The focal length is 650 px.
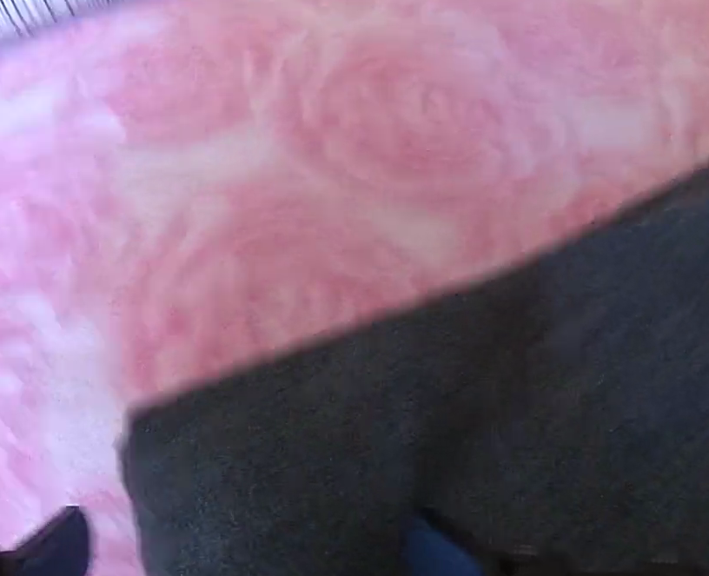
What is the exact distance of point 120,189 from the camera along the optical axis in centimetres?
24.4

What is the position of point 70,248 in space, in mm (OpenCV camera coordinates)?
(-107, -17, 227)

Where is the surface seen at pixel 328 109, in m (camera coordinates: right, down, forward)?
(-0.009, -0.074, 0.259)

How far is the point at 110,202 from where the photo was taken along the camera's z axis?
240 millimetres

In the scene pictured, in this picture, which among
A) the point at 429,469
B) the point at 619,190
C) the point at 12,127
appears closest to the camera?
the point at 429,469

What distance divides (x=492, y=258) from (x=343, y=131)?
8.6cm

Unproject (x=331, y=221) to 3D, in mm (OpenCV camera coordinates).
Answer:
(-8, -23, 219)

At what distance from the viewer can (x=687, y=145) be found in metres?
0.23

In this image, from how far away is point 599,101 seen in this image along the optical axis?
0.25 metres

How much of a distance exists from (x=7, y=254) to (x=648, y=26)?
1.067ft

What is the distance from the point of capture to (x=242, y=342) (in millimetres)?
192

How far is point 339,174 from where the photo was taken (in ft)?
0.77

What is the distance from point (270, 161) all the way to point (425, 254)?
0.249 ft

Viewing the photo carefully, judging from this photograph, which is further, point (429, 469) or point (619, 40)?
point (619, 40)

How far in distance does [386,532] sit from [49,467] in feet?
0.35

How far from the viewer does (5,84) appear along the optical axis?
317 millimetres

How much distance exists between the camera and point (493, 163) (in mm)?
229

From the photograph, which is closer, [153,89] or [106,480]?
[106,480]

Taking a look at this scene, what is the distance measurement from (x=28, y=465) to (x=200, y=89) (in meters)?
0.18

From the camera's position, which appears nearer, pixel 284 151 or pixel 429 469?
pixel 429 469

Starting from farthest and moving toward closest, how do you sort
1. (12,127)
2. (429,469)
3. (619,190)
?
(12,127) → (619,190) → (429,469)

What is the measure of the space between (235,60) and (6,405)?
192 mm

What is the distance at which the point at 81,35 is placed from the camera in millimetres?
339
